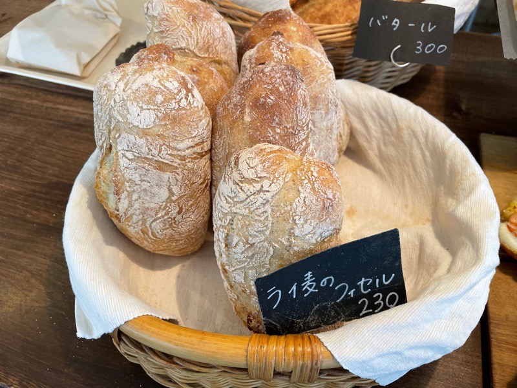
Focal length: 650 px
What's the minimum gripper opening that fits around the crusty bread loaf @ (154, 154)?
Options: 3.7 centimeters | 7.6 centimeters
7.6 centimeters

Camera-to-crusty bread loaf @ (154, 154) range?
Options: 158.1 centimeters | 83.4 centimeters | 44.0 centimeters
44.0 centimeters

Which of these is bigger in the real scene: the crusty bread loaf @ (154, 154) or the chalkboard price tag @ (334, 286)?
Options: the chalkboard price tag | the crusty bread loaf
the crusty bread loaf

I'm wondering how far the chalkboard price tag @ (334, 286) is from the crusty bread loaf @ (154, 154).
Options: 3.8 centimeters | 15.1 centimeters | 9.5 centimeters | 6.0 centimeters
15.1 centimeters

